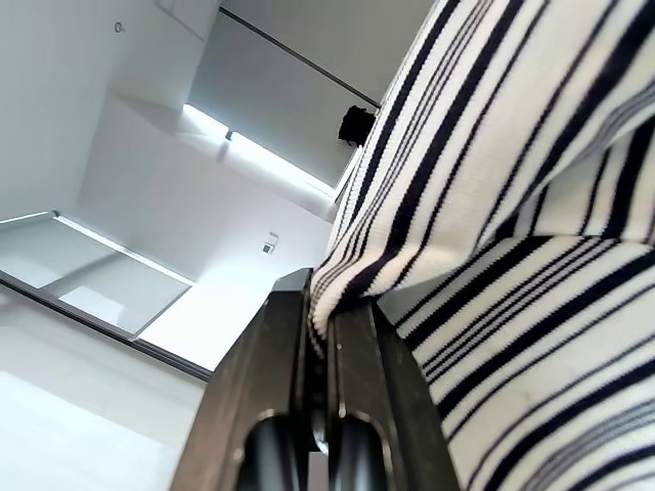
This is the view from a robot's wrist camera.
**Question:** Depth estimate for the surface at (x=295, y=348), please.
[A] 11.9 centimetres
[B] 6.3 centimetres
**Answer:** B

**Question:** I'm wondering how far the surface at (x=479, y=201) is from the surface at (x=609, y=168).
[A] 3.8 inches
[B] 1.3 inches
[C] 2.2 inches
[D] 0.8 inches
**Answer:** B

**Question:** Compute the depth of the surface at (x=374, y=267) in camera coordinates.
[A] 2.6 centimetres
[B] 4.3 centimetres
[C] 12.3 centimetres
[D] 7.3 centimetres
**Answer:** D

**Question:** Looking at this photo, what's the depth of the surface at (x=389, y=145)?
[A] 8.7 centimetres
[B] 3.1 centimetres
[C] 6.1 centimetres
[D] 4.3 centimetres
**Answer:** A

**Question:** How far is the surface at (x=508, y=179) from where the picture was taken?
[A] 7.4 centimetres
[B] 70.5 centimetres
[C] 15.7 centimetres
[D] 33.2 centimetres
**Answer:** A

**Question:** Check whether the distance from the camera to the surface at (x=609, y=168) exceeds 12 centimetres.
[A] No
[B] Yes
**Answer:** A

